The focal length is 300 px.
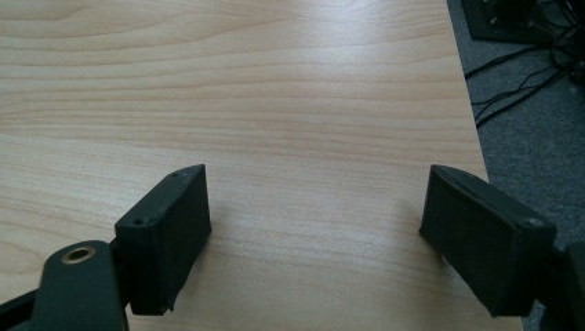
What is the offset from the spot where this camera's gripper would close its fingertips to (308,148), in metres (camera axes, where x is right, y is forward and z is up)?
(-0.002, 0.008, 0.013)

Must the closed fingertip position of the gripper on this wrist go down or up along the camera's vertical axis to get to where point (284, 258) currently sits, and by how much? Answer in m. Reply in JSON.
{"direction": "down", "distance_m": 0.024}

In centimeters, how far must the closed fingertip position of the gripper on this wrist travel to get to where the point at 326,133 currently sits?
2.4

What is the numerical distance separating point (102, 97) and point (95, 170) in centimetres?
3.8

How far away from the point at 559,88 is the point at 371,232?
146.9 centimetres

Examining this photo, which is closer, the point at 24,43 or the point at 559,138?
the point at 24,43

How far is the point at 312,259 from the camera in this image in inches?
3.91

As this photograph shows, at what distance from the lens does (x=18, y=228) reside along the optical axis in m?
0.104

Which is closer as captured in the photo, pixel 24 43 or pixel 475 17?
pixel 24 43

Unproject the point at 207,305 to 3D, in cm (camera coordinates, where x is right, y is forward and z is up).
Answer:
(-2.6, 9.3, -4.4)

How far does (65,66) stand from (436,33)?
18.5cm

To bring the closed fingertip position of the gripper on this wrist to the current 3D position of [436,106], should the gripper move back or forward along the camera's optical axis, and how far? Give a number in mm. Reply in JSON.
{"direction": "forward", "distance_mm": 18}

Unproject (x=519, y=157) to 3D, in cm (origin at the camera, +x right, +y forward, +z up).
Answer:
(75.5, 98.8, 2.4)

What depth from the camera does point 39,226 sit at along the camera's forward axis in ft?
0.343

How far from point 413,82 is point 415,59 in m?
0.015

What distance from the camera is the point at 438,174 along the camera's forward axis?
0.082 m

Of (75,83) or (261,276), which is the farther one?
(75,83)

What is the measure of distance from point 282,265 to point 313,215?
20 millimetres

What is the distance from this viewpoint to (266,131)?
0.124m

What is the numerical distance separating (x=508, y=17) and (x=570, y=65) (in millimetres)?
332

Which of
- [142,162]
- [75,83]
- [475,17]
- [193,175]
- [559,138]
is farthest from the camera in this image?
[475,17]

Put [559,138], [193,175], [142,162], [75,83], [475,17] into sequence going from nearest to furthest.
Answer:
[193,175], [142,162], [75,83], [559,138], [475,17]

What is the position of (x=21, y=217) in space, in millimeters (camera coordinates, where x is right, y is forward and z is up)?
(-96, 106, -19)

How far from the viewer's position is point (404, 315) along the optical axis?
0.091 meters

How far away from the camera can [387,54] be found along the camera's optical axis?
146mm

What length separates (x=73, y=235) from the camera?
0.103 m

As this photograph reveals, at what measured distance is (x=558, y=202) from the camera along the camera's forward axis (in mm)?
910
